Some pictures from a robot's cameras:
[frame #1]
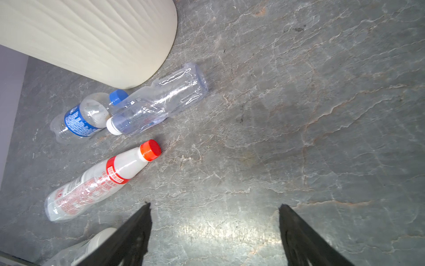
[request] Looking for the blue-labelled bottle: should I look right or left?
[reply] left
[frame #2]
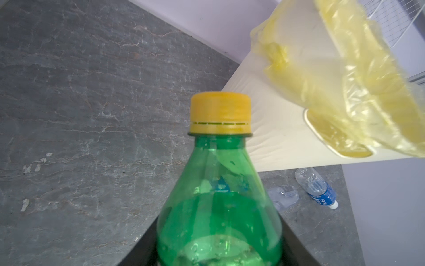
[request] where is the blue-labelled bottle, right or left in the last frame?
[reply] right
